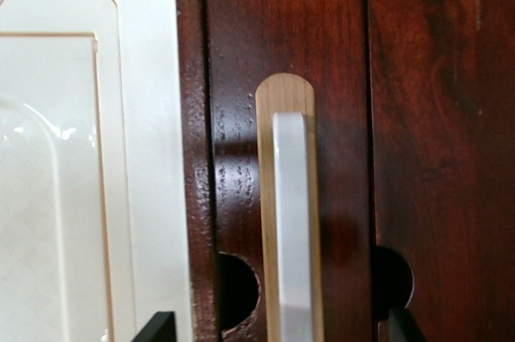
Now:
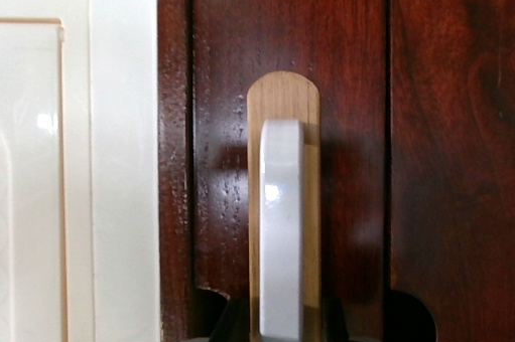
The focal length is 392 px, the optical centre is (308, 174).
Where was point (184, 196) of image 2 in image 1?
[206, 178]
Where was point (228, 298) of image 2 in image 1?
[245, 260]
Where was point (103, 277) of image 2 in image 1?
[139, 248]
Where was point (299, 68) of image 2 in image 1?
[297, 71]
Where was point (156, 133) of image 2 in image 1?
[180, 127]
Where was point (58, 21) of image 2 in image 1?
[92, 35]
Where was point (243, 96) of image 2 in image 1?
[251, 94]
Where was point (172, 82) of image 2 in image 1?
[192, 84]
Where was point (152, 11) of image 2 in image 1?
[172, 25]
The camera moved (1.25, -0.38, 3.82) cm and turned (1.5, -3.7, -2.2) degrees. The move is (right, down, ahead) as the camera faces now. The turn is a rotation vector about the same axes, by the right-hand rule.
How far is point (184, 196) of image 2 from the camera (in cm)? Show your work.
Same point in image 1: (206, 178)
Lens distortion: small
Corrected for the turn = (206, 178) rotated by (-1.5, 3.7, 2.2) degrees = (232, 185)
Parallax in x = 232 - 184 = 48 px
Pixels from centre = 232 - 308 = -76 px
Depth = (focal length · move right - pixels from centre · move ahead) / parallax = (392 · 1.25 - (-76) · 3.82) / 48 = (490 - (-290.32)) / 48 = 780.32 / 48 = 16.3 cm
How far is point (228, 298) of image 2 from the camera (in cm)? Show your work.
Same point in image 1: (245, 260)
Lens distortion: small
Corrected for the turn = (245, 260) rotated by (-1.5, 3.7, 2.2) degrees = (267, 268)
Parallax in x = 267 - 228 = 39 px
Pixels from centre = 267 - 308 = -41 px
Depth = (focal length · move right - pixels from centre · move ahead) / parallax = (392 · 1.25 - (-41) · 3.82) / 39 = (490 - (-156.62)) / 39 = 646.62 / 39 = 16.6 cm
